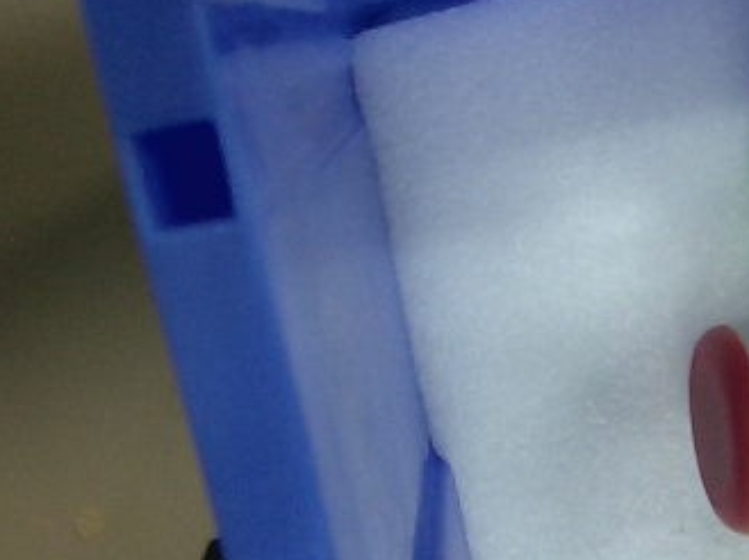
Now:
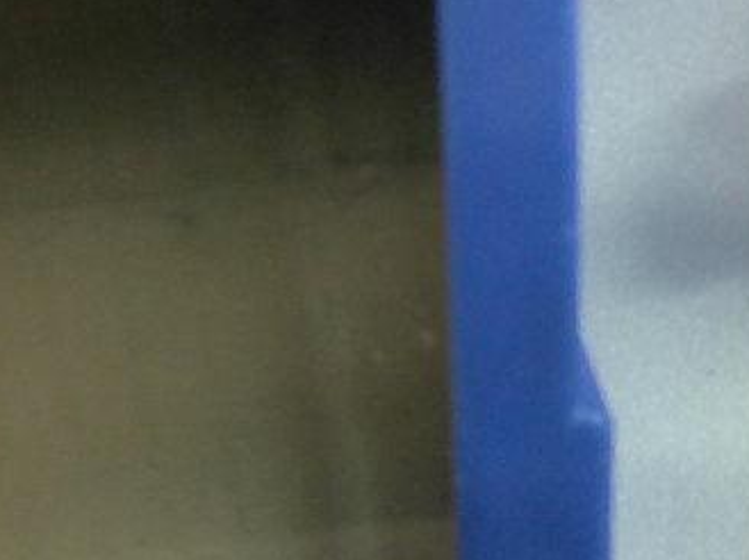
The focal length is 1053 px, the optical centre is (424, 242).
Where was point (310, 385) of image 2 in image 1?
out of view
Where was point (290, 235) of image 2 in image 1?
out of view
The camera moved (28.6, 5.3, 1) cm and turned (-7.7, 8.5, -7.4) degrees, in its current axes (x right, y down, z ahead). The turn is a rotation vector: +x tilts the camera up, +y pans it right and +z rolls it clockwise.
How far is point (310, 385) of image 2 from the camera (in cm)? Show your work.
In image 1: out of view, so can't triangulate
Depth by eye ~ 27.5 cm
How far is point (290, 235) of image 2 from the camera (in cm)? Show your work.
In image 1: out of view, so can't triangulate
Depth by eye ~ 26.3 cm
